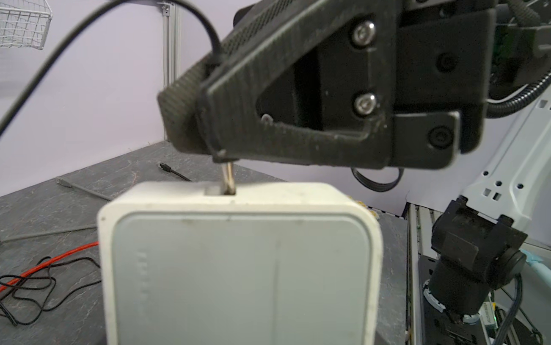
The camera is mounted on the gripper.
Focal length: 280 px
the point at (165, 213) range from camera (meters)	0.065
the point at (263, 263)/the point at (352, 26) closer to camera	point at (263, 263)
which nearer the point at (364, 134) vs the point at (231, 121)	point at (231, 121)
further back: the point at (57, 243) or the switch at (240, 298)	point at (57, 243)
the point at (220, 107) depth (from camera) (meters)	0.065
